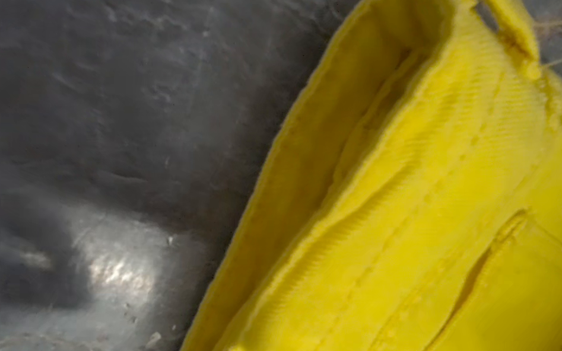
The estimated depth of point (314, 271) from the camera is 10 centimetres.
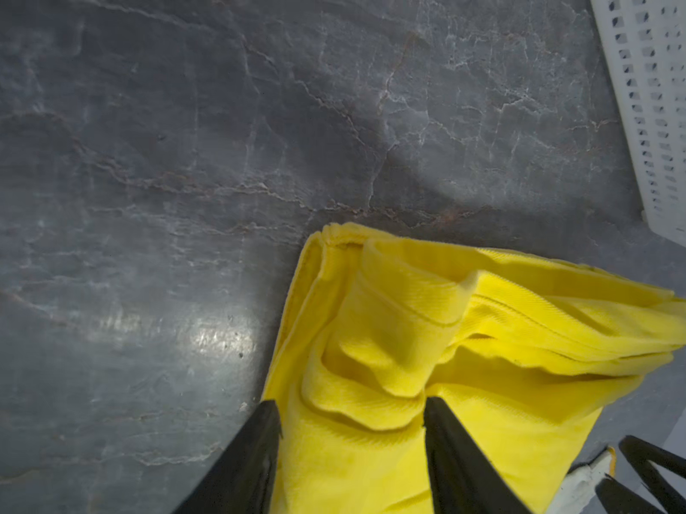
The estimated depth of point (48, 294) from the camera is 13 centimetres.
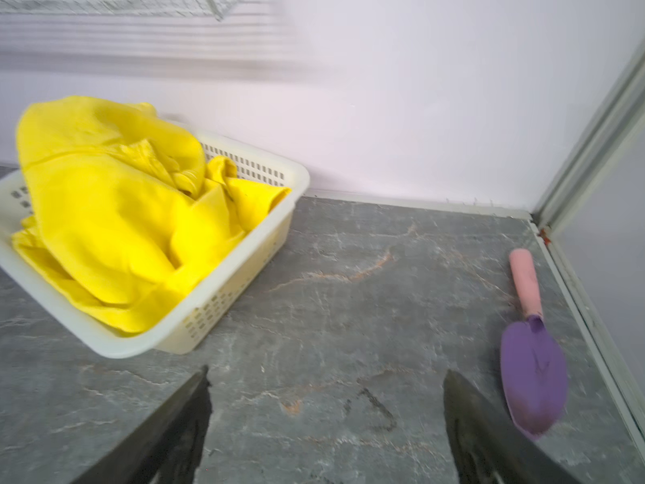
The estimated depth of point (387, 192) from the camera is 48 centimetres.
